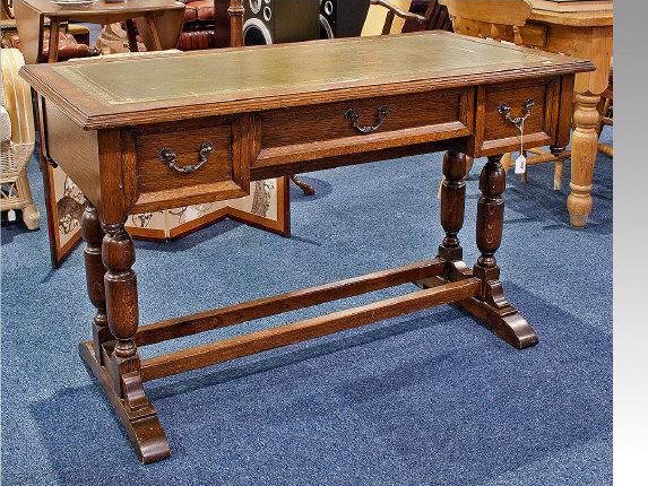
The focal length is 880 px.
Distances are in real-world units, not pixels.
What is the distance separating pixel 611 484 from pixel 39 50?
3.85m

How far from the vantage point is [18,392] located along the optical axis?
8.32 feet

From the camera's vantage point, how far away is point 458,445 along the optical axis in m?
2.31

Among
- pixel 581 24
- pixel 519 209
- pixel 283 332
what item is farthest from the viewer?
pixel 519 209

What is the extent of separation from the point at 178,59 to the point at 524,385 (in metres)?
1.39

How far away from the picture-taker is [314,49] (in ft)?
8.85

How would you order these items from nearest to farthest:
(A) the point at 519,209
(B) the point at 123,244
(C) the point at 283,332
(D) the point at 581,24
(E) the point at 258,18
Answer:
(B) the point at 123,244 < (C) the point at 283,332 < (D) the point at 581,24 < (A) the point at 519,209 < (E) the point at 258,18

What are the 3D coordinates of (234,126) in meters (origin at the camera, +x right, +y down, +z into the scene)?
(-0.21, -0.27, 2.07)

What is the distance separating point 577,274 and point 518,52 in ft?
3.49

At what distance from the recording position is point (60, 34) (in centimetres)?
600

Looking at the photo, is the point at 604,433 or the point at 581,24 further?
the point at 581,24

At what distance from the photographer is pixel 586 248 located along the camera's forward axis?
3.62 meters

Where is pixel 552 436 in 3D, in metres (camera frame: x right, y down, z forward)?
(0.61, 0.51, 2.35)

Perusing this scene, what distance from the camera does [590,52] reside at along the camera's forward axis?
346 cm

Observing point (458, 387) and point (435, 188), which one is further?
point (435, 188)

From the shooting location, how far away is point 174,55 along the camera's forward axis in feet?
8.52

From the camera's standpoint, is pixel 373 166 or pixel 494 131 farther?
pixel 373 166

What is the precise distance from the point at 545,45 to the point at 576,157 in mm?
486

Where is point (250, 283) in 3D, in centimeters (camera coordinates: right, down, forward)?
(-27, 15, 328)

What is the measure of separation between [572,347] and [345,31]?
4.24 meters

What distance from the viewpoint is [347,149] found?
222 cm

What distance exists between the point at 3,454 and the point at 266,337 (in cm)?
76

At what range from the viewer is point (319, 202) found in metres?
4.13
